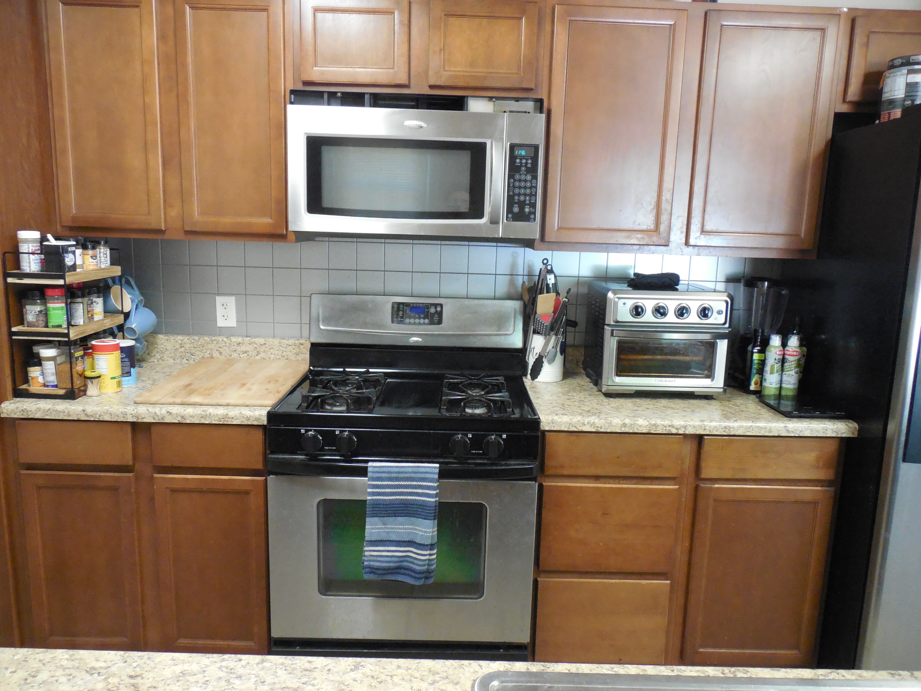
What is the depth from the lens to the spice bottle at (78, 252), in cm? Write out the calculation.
Opposite edges: (79, 237), (78, 270)
Real size across the line of sight ≈ 9.9 cm
Size in the image = √((79 - 78)² + (270 - 237)²) = 33 px
Focal length ≈ 670 px
Depth = focal length × real size / size in the image = 670 × 9.9 / 33 = 201.0 cm
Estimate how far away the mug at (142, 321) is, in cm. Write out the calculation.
Opposite edges: (142, 298), (142, 337)
Real size across the line of sight ≈ 13.6 cm
Size in the image = 337 - 298 = 39 px
Depth = focal length × real size / size in the image = 670 × 13.6 / 39 = 233.6 cm
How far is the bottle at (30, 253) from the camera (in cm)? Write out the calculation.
Opposite edges: (28, 230), (29, 271)
Real size across the line of sight ≈ 11.7 cm
Size in the image = √((29 - 28)² + (271 - 230)²) = 41 px
Depth = focal length × real size / size in the image = 670 × 11.7 / 41 = 191.2 cm
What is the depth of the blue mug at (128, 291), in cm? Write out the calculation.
Opposite edges: (103, 295), (142, 295)
Real size across the line of sight ≈ 13.6 cm
Size in the image = 142 - 103 = 39 px
Depth = focal length × real size / size in the image = 670 × 13.6 / 39 = 233.6 cm
